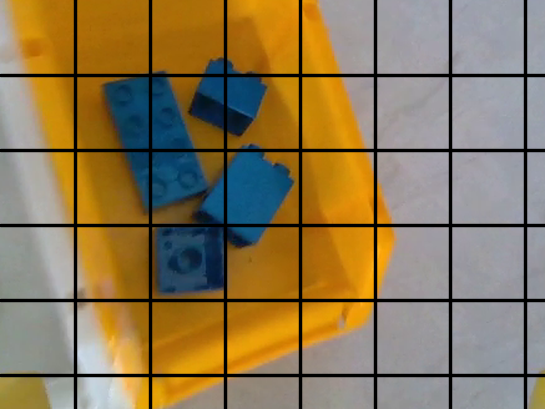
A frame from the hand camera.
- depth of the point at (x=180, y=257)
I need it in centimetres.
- 23.2cm.
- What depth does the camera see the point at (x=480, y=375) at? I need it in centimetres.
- 29.8cm.
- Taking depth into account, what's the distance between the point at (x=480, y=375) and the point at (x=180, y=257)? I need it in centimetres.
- 20.2cm.
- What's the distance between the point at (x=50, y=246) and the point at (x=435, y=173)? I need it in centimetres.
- 23.3cm.
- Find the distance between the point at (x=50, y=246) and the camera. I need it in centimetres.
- 16.6cm.
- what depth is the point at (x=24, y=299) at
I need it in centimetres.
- 22.9cm.
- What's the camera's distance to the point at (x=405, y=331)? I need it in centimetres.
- 28.7cm.
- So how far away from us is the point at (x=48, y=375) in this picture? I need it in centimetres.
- 22.7cm.
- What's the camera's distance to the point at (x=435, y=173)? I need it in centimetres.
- 31.1cm.
